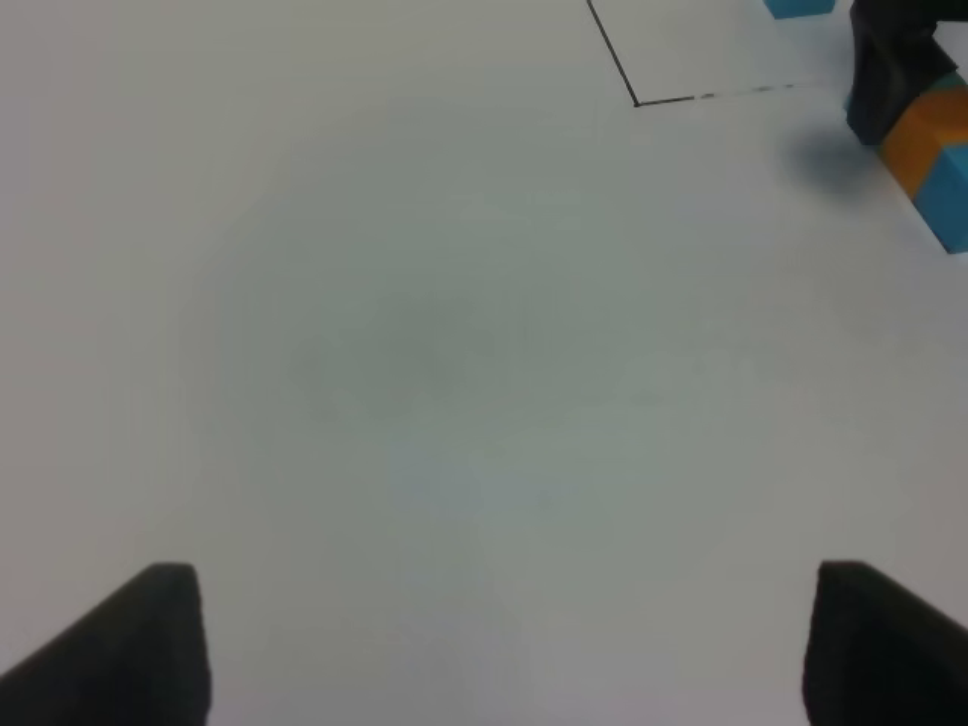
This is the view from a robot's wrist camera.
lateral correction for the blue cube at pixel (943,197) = Right.
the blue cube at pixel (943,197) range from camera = 19.2 inches.
